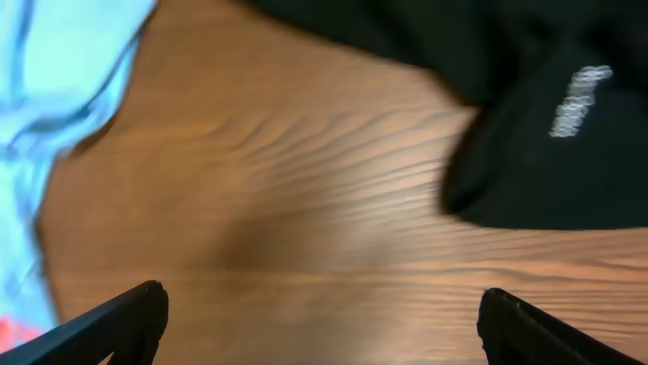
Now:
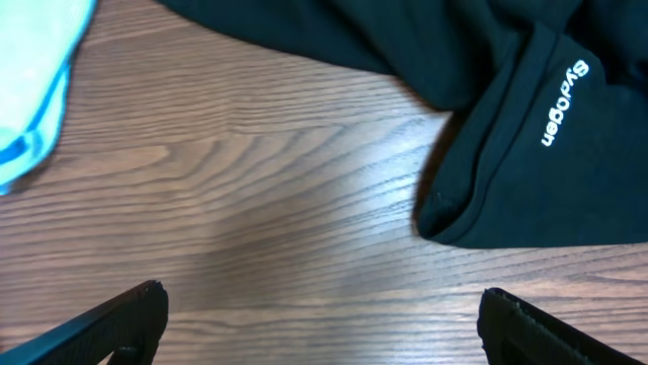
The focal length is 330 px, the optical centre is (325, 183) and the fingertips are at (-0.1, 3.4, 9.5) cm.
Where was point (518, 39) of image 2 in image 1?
[542, 46]
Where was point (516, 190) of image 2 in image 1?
[533, 176]
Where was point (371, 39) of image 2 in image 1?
[414, 36]
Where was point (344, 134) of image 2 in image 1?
[381, 120]
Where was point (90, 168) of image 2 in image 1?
[148, 134]
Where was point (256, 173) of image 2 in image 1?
[299, 150]
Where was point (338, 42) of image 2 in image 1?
[383, 37]
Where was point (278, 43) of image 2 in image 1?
[329, 35]
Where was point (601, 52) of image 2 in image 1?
[612, 61]
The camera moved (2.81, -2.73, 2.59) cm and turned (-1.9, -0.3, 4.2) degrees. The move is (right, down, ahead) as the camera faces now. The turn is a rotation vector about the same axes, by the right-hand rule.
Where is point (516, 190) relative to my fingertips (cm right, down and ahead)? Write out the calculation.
Same point in image 1: (533, 176)
Lens distortion: small
Corrected for the turn = (533, 176) rotated by (1.9, 0.3, -4.2) degrees = (534, 150)
Shift in y = 150 − 190 = -40 px
Pixels from centre = 150 − 183 = -33 px
Depth = (focal length × move down − pixels from centre × move ahead) ÷ shift = (330 × (-2.73) − (-33) × 2.59) ÷ (-40) = (-900.9 − (-85.47)) ÷ (-40) = -815.43 ÷ (-40) = 20.4 cm
Right of the camera ≈ 12.0 cm
Down from the camera ≈ 0.4 cm
From the fingertips = (right, down, depth) − fingertips = (12.0, 0.4, 20.4) − (-0.1, 3.4, 9.5) = (12.1, -3.0, 10.9) cm
Between the fingers? no
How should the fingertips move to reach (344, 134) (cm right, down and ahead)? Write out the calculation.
Same point in image 1: (381, 120)
Lens distortion: small
Corrected for the turn = (381, 120) rotated by (1.9, 0.3, -4.2) degrees = (378, 104)
Shift in x = 378 − 344 = 34 px
Pixels from centre = 378 − 325 = 53 px
Depth = (focal length × move right − pixels from centre × move ahead) ÷ shift = (330 × 2.81 − 53 × 2.59) ÷ 34 = (927.3 − 137.27) ÷ 34 = 790.03 ÷ 34 = 23.2 cm
Right of the camera = (x − centre x) × depth ÷ focal length = (344 − 325) × 23.2 ÷ 330 = 1.3 cm
Down from the camera = (y − centre y) × depth ÷ focal length = (134 − 183) × 23.2 ÷ 330 = -3.4 cm
From the fingertips = (right, down, depth) − fingertips = (1.3, -3.4, 23.2) − (-0.1, 3.4, 9.5) = (1.4, -6.8, 13.7) cm
Between the fingers? no
